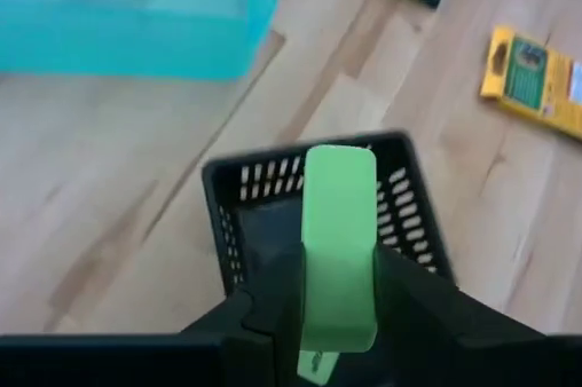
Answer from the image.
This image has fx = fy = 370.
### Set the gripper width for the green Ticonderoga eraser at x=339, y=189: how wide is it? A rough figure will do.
0.02m

